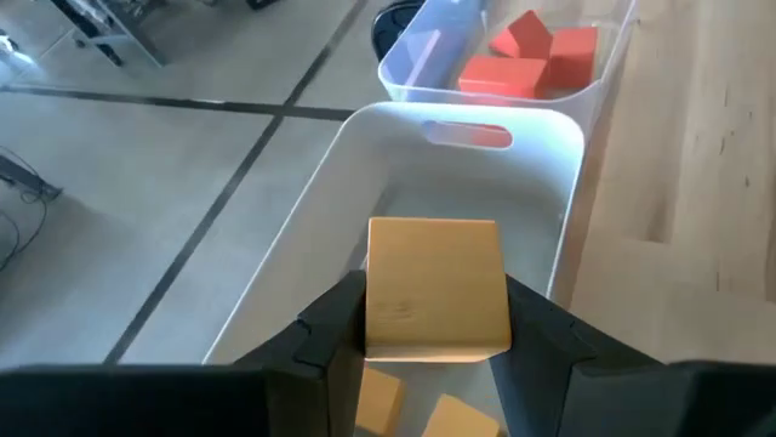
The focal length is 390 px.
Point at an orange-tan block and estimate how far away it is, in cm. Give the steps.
Pixel: (437, 285)
Endpoints: (437, 219), (437, 362)
Apparent size = 362 - 219 = 143 px
Real size ≈ 3.3 cm
Depth = focal length · real size / apparent size = 390 · 3.3 / 143 = 9.0 cm
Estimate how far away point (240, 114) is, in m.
2.189
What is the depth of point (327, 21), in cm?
251.5
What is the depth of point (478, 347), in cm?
8.3
